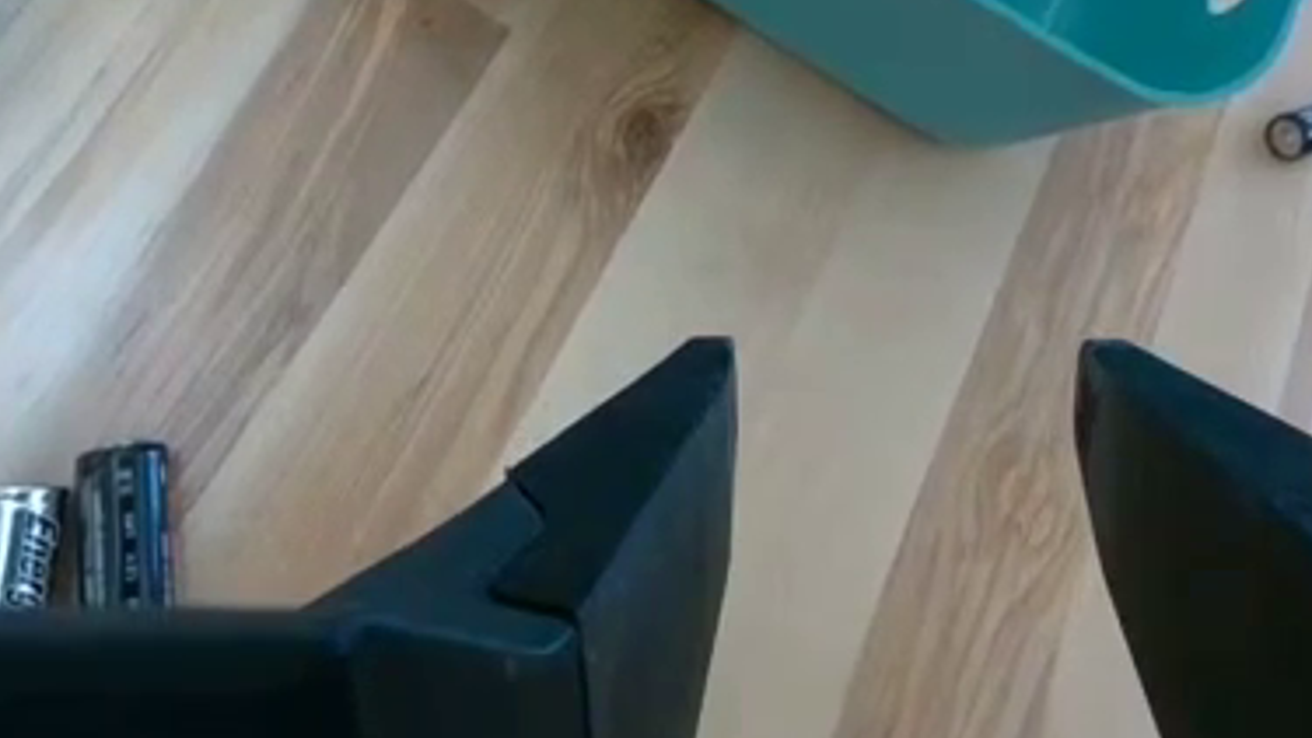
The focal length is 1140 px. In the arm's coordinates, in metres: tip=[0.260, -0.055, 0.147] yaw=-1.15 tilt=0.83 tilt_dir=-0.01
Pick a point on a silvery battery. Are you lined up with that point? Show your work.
Silvery battery: at (15, 508)
Going straight down, the gripper lands at: (564, 547)
Gap right in the picture: about -0.097 m
Gap up in the picture: about 0.002 m
Picture right, in the arm's axes = (cos(yaw), sin(yaw)) = (cos(-1.15), sin(-1.15)) = (0.408, -0.913)
Picture up, in the arm's axes = (-sin(yaw), cos(yaw)) = (0.913, 0.408)
Move = gap right * picture right + gap up * picture up = -0.097 * (0.408, -0.913) + 0.002 * (0.913, 0.408) = (-0.038, 0.089) m
Target = tip + move = (0.260, -0.055) + (-0.038, 0.089) = (0.222, 0.034) m
Length of the move = sqrt((-0.038)^2 + 0.089^2) = 0.097 m
Lined up (within 0.02 m)? 0.097 >= 0.02, so no
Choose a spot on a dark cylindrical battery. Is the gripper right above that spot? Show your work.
Dark cylindrical battery: at (124, 571)
Going straight down, the gripper lands at: (564, 547)
Gap right in the picture: about -0.079 m
Gap up in the picture: about -0.007 m
Picture right, in the arm's axes = (cos(yaw), sin(yaw)) = (cos(-1.15), sin(-1.15)) = (0.408, -0.913)
Picture up, in the arm's axes = (-sin(yaw), cos(yaw)) = (0.913, 0.408)
Move = gap right * picture right + gap up * picture up = -0.079 * (0.408, -0.913) + (-0.007) * (0.913, 0.408) = (-0.039, 0.069) m
Target = tip + move = (0.260, -0.055) + (-0.039, 0.069) = (0.221, 0.014) m
Length of the move = sqrt((-0.039)^2 + 0.069^2) = 0.079 m
Lined up (within 0.02 m)? 0.079 >= 0.02, so no
